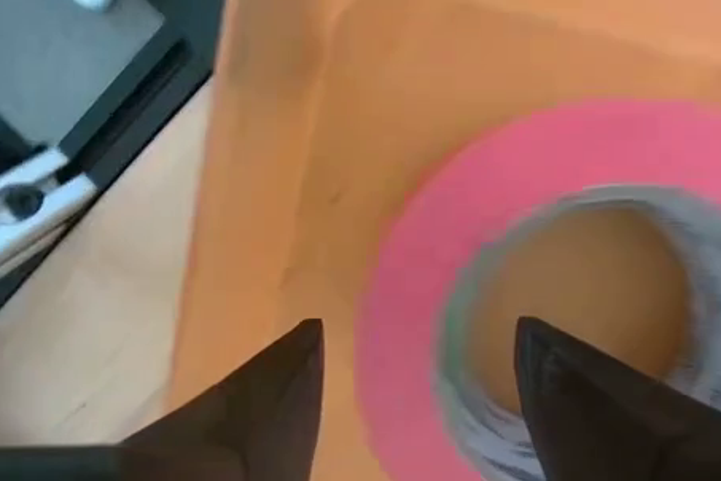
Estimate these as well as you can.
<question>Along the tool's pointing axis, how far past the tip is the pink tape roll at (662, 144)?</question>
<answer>0.007 m</answer>
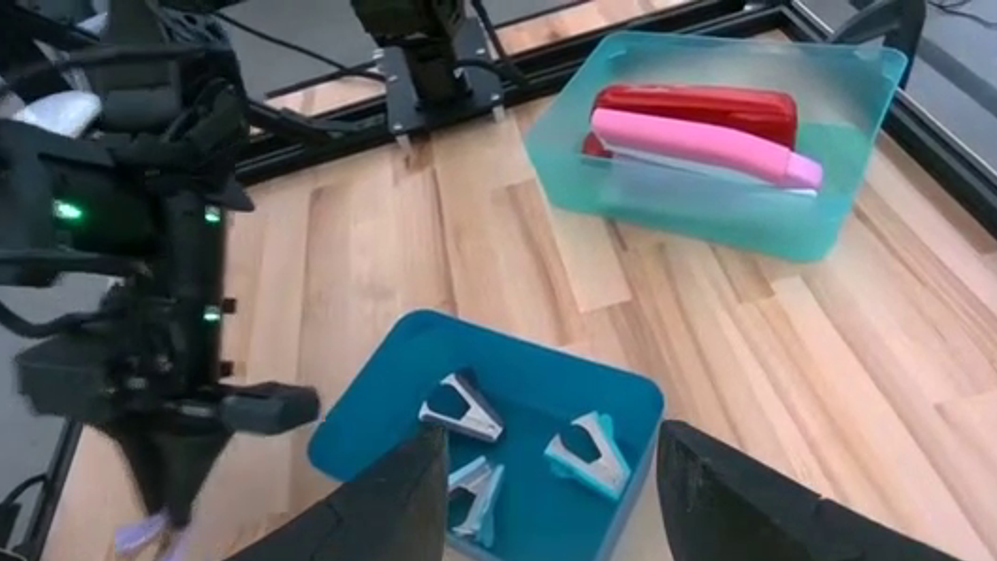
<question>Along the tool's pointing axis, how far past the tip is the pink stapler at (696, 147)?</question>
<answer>0.375 m</answer>
